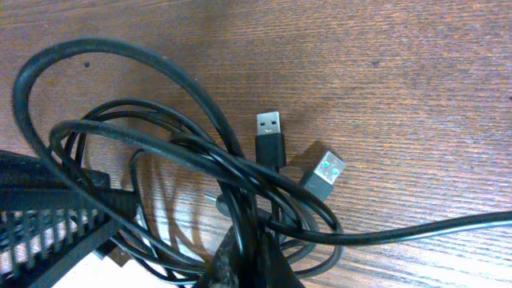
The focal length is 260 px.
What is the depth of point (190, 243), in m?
0.158
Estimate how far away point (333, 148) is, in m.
0.133
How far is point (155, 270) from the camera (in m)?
0.163
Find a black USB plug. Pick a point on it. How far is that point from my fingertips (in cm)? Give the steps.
Where the fingertips would meet: at (253, 238), depth ≈ 9.5 cm
Black USB plug: at (270, 154), depth ≈ 13.5 cm
Ahead = object depth - fingertip depth = 13.5 - 9.5 = 4.0 cm
Right of the fingertips ≈ 0.9 cm
Down from the fingertips ≈ -2.9 cm
Total distance = sqrt(ahead^2 + right^2 + down^2) = sqrt(4.0^2 + 0.9^2 + (-2.9)^2) = 5.0 cm
